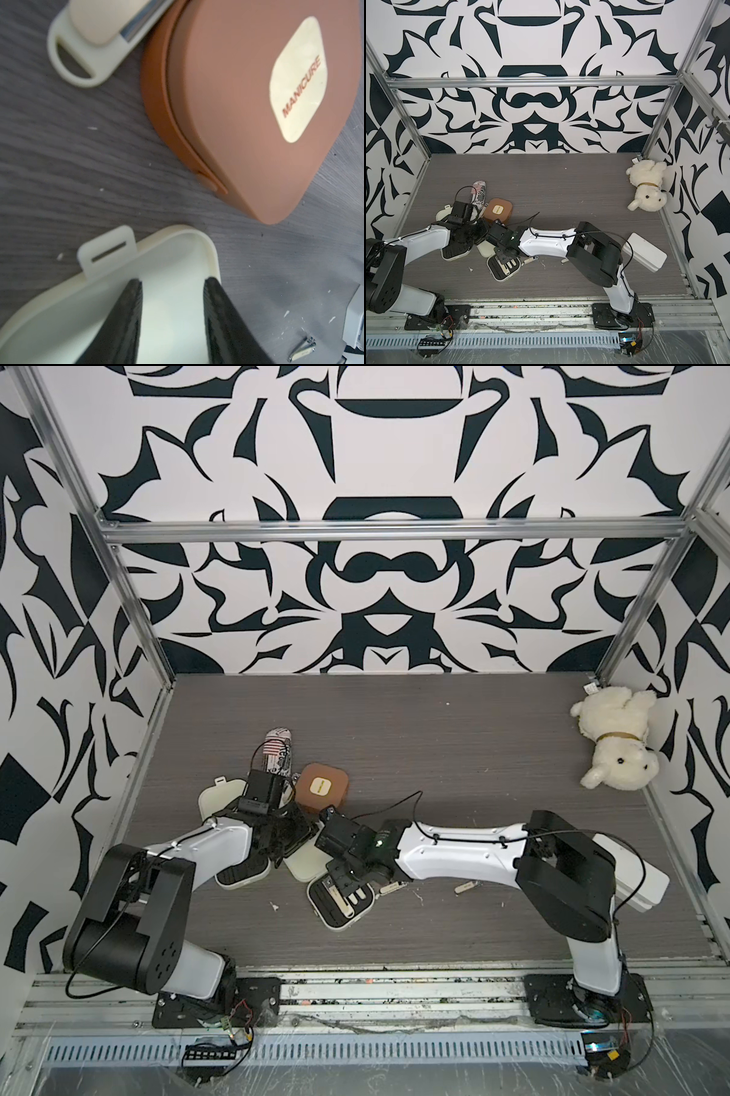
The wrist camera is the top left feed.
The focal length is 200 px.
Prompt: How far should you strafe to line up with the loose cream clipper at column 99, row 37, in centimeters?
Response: left by 2.0

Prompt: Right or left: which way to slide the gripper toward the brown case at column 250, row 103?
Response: right

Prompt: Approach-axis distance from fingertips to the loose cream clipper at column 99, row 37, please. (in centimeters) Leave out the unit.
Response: 0.6

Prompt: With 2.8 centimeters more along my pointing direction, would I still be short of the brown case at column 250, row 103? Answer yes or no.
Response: no

